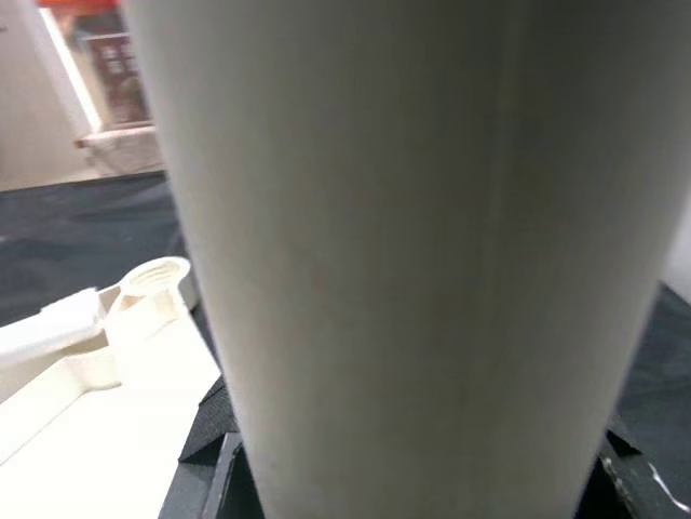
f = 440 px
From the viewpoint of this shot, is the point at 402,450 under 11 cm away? yes
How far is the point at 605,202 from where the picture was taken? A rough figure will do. 5 cm
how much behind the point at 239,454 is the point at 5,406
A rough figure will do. 20 cm
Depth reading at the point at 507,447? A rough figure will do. 6 cm
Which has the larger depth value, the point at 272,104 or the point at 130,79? the point at 130,79
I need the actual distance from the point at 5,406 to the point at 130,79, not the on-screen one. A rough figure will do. 85 cm
